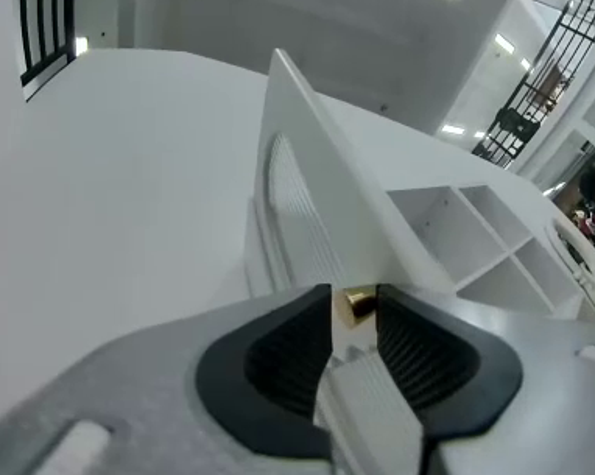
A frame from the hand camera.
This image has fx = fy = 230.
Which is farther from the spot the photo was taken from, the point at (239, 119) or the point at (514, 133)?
The point at (514, 133).
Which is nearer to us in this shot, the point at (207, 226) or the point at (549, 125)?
The point at (207, 226).
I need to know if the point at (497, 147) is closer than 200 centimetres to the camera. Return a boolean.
False
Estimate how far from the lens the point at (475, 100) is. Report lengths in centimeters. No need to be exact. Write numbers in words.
Four hundred eight centimetres.
